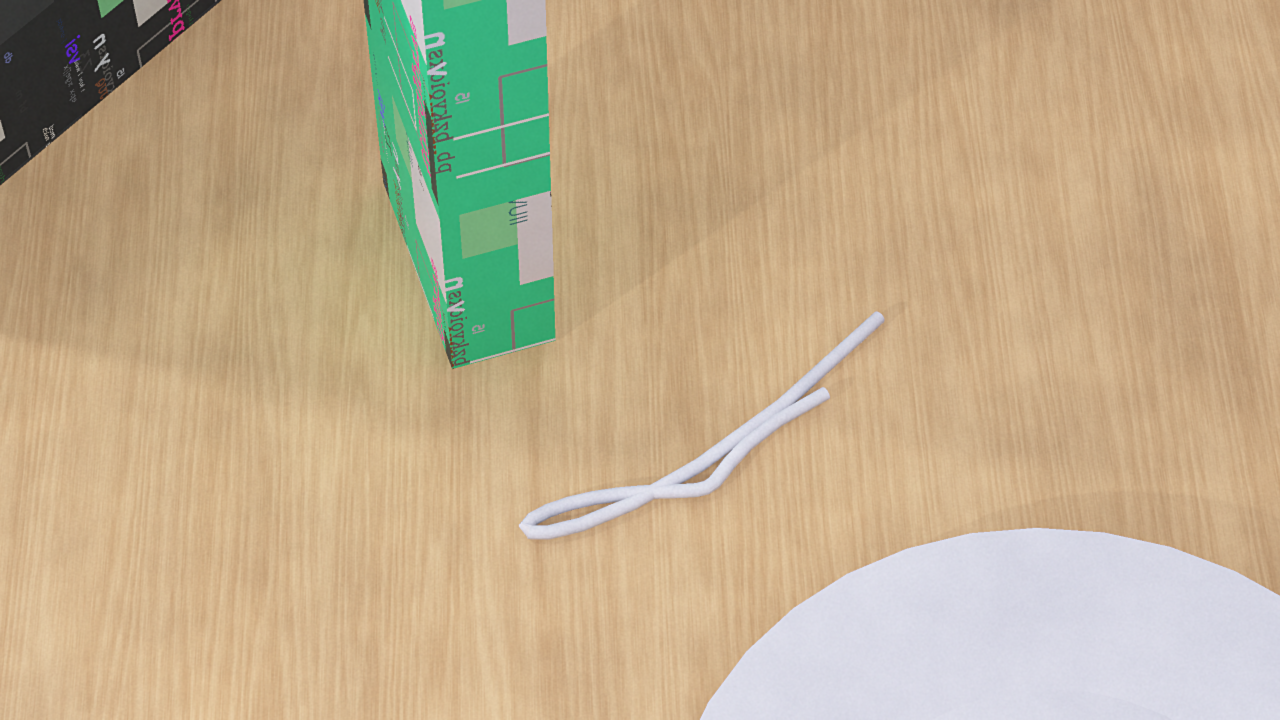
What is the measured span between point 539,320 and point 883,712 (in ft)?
0.588

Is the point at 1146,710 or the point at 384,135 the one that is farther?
the point at 384,135

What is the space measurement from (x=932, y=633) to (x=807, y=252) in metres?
0.160

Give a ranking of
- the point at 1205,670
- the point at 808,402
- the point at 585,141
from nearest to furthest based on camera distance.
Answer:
1. the point at 1205,670
2. the point at 808,402
3. the point at 585,141

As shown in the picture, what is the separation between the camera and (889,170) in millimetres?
1000

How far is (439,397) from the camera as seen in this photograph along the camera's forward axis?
94.4cm

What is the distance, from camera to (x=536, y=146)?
868 mm

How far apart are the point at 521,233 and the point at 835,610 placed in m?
0.156

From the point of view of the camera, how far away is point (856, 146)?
39.62 inches

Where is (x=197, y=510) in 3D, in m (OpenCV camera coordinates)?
(-0.144, 0.049, 0.918)

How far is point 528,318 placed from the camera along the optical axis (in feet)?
3.086

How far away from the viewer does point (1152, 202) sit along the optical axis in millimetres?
993

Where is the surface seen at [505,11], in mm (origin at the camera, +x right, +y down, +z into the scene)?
(-39, -100, 813)

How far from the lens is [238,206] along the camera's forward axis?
3.245 feet

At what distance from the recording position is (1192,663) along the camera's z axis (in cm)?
87.8

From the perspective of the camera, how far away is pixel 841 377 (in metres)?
0.950

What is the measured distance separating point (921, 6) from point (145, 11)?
0.283 metres

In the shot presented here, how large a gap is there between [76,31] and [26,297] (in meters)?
0.095

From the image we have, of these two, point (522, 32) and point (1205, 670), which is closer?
point (522, 32)

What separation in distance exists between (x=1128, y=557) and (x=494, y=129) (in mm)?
242

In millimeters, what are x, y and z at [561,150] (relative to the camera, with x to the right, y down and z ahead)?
(-28, -75, 1004)

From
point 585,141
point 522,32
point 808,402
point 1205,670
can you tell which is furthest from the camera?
point 585,141
